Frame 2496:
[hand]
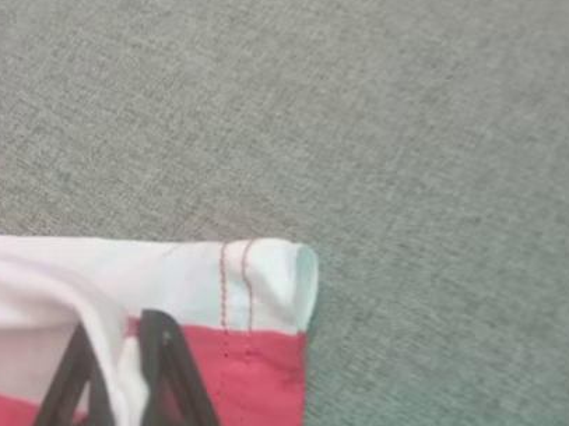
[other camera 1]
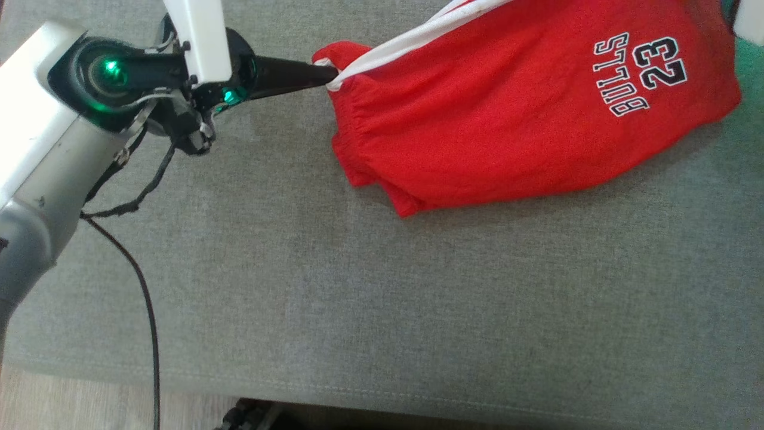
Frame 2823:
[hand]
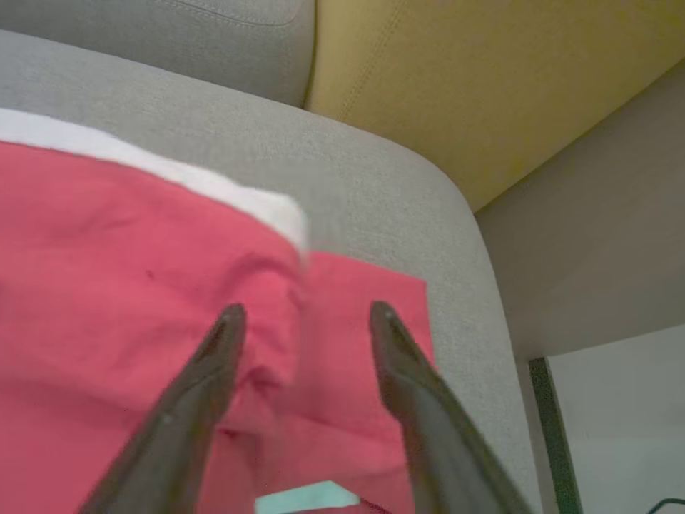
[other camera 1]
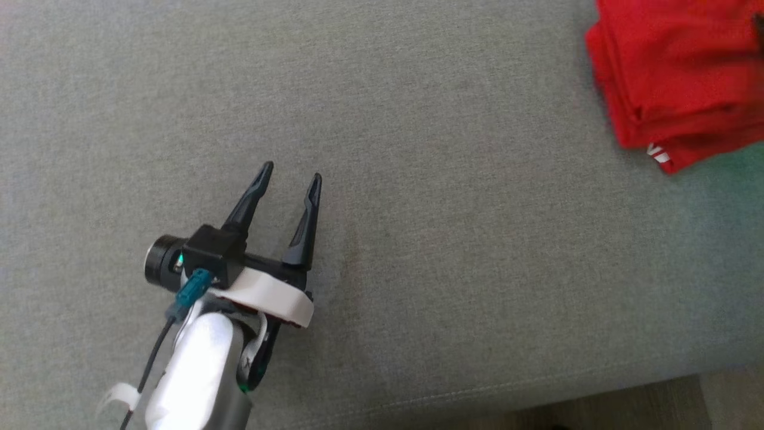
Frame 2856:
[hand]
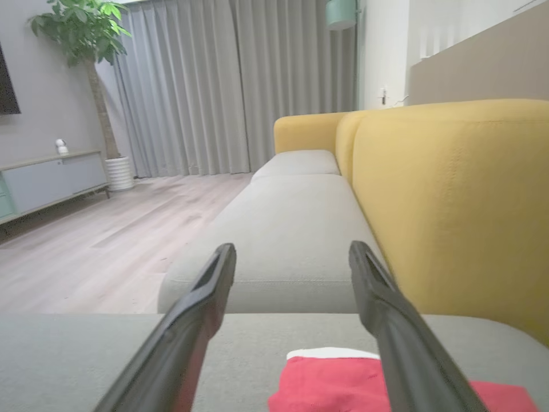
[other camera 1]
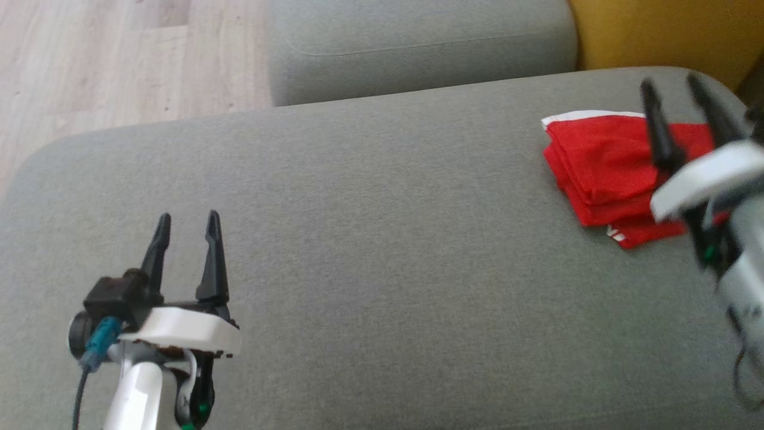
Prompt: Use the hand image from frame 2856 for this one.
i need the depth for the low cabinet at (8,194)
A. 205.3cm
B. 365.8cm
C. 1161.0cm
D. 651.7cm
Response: A

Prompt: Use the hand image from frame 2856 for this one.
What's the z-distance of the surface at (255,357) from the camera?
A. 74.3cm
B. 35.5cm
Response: B

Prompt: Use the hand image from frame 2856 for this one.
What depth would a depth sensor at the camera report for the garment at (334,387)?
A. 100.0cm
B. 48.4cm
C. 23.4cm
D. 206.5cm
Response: C

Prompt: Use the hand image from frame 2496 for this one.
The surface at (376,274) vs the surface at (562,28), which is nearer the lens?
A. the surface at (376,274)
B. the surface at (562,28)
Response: A

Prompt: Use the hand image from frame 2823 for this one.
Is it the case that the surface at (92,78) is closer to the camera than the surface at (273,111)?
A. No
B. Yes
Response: B

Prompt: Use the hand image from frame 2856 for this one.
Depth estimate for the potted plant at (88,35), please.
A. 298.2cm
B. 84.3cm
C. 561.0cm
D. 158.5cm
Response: A

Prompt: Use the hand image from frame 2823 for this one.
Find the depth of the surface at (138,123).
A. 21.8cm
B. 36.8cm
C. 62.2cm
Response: A

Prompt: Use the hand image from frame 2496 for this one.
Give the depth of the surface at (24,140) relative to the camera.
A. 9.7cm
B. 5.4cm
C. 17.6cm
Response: C

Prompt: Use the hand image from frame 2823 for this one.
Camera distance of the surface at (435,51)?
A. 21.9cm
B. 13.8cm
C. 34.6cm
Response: C

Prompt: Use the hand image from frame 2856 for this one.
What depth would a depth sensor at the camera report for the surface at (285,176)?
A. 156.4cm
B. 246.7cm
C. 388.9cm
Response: A

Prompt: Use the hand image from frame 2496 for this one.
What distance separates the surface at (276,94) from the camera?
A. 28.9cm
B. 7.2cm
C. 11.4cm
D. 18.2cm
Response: D

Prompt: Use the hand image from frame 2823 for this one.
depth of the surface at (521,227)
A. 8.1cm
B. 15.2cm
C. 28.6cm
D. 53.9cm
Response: D

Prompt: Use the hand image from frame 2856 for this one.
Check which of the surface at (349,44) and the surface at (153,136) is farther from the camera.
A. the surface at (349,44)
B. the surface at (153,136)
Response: B

